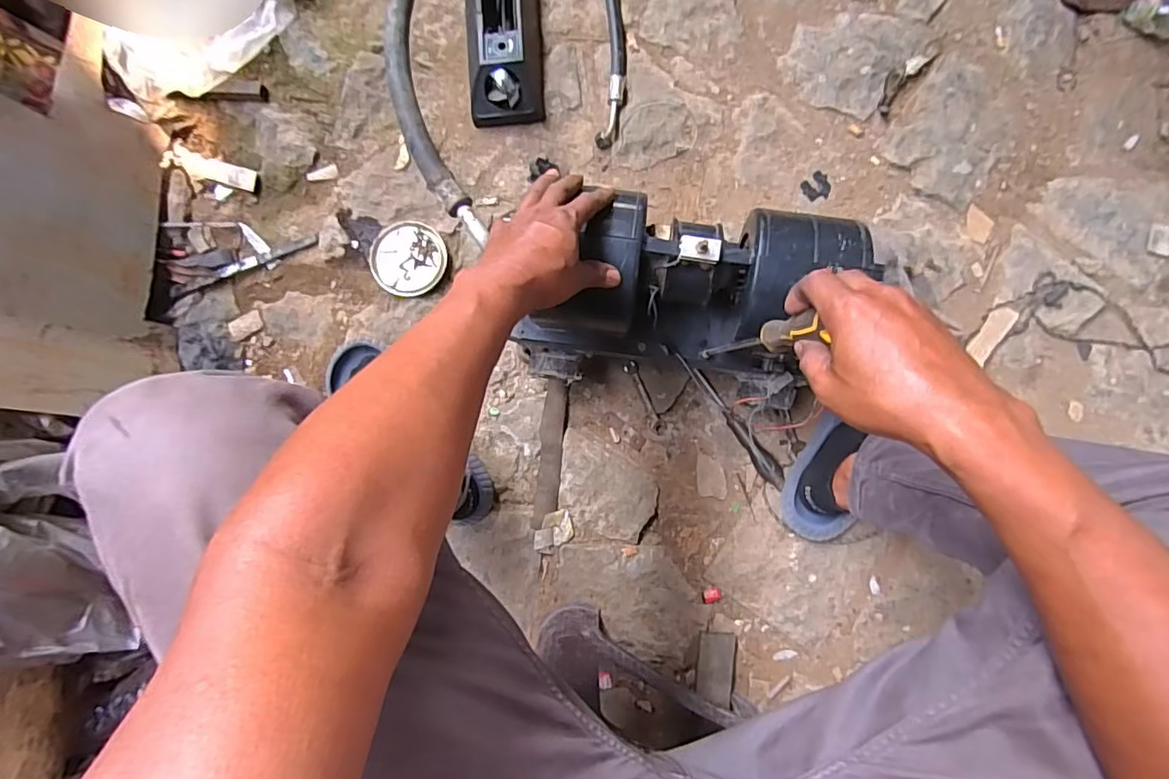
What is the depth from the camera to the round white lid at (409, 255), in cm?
80.9
